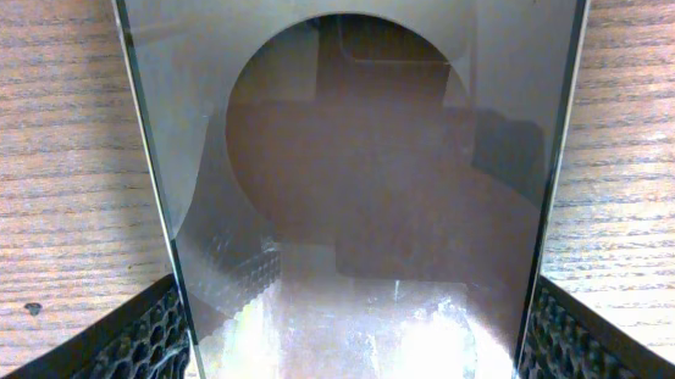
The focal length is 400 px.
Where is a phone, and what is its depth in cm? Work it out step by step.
Pixel: (350, 67)
Edges: (148, 159), (559, 159)
Size in the image = 559 - 148 = 411 px
Real size ~ 8.7 cm
Depth = focal length * real size / size in the image = 400 * 8.7 / 411 = 8.5 cm
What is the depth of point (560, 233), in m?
0.090
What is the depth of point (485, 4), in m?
0.073
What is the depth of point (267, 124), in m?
0.082
